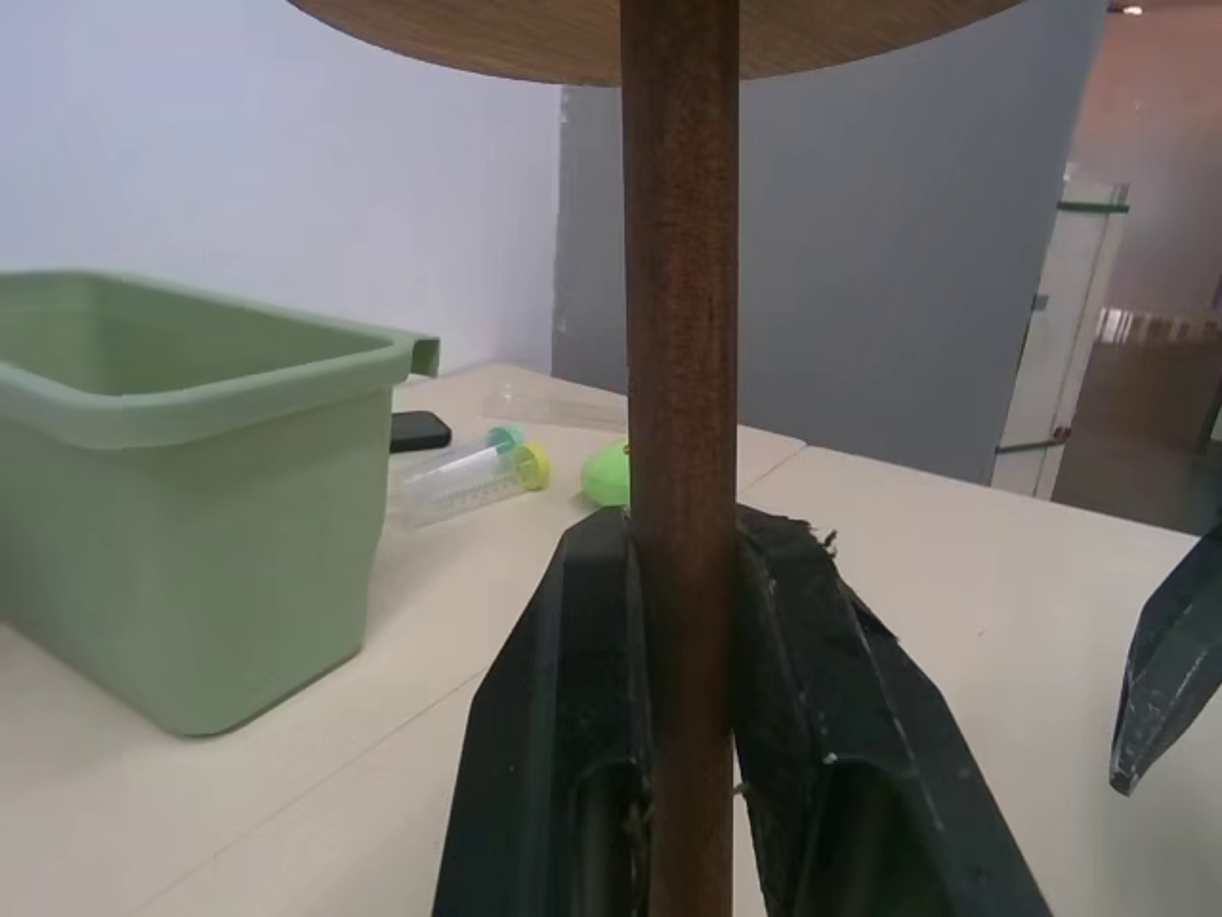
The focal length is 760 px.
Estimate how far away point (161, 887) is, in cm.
23.2
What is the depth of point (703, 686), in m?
0.082
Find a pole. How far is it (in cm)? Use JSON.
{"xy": [676, 42], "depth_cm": 7.4}
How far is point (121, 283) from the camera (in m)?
0.444
